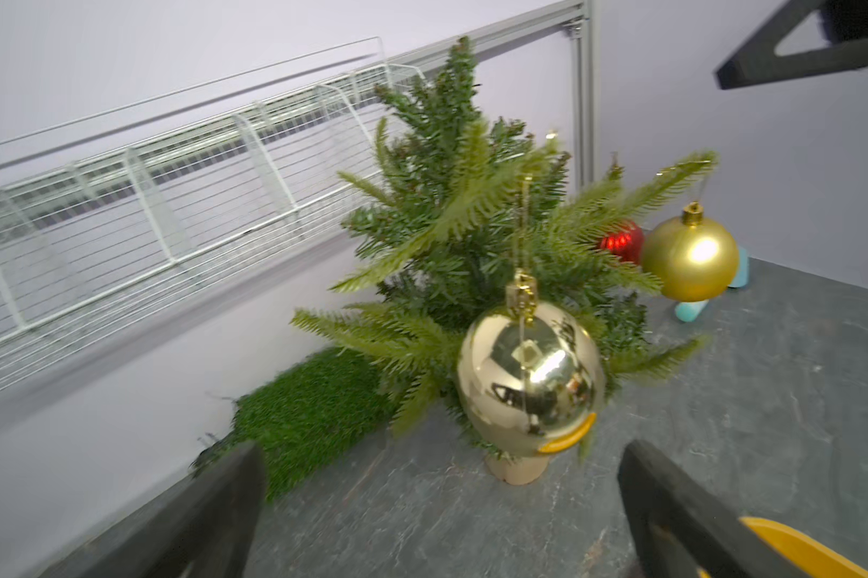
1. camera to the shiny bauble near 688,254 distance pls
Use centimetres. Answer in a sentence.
The camera is separated from the shiny bauble near 688,254 by 24.0 cm.
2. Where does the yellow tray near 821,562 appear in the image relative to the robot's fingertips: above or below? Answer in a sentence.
The yellow tray near 821,562 appears below the robot's fingertips in the image.
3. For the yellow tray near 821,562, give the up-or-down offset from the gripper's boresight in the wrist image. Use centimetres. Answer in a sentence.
In the wrist view, the vertical jog that puts the tool tip in line with the yellow tray is 21.3 cm down.
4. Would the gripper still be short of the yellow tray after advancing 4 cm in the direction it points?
yep
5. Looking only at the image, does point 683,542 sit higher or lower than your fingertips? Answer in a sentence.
Point 683,542 is lower in the image.
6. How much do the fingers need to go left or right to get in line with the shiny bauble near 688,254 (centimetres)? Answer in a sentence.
The left/right gap between the gripper fingers and the shiny bauble near 688,254 measures 16.9 cm right.
